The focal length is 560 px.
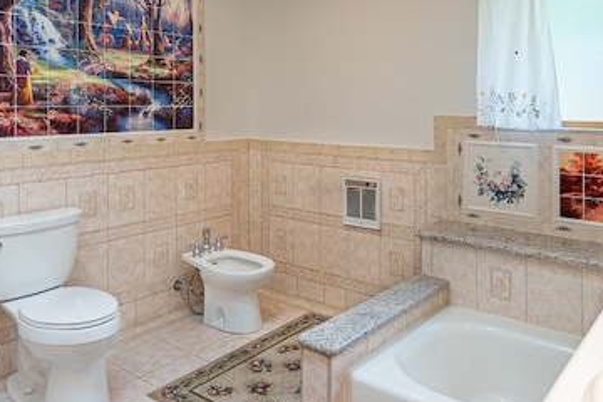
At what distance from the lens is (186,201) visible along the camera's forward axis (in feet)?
11.8

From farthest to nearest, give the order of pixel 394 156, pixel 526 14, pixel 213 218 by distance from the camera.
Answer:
pixel 213 218
pixel 394 156
pixel 526 14

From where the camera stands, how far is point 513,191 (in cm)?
275

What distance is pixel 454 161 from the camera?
2942mm

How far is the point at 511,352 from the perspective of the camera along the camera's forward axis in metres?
2.41

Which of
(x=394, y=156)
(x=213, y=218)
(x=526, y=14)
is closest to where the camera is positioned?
(x=526, y=14)

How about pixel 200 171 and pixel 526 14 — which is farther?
pixel 200 171

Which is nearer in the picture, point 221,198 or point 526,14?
point 526,14

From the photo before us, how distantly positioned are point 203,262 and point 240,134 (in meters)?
1.00

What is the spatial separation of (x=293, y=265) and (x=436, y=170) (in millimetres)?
1259

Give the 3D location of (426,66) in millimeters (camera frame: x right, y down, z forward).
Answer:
(692, -742, 3022)

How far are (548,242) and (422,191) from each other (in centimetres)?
76

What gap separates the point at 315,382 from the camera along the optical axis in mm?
2095

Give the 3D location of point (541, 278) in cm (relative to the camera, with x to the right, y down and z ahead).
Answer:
(109, 35, 244)

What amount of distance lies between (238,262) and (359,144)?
1.05 m

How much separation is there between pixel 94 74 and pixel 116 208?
748mm

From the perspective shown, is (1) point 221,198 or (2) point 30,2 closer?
(2) point 30,2

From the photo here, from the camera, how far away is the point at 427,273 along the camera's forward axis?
2.83 m

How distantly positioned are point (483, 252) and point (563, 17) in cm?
120

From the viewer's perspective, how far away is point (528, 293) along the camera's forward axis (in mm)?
2482

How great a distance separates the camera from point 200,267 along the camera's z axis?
11.1 feet

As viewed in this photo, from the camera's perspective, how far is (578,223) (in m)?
2.57

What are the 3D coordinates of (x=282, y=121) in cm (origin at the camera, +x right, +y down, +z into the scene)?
(-12, -54, 379)
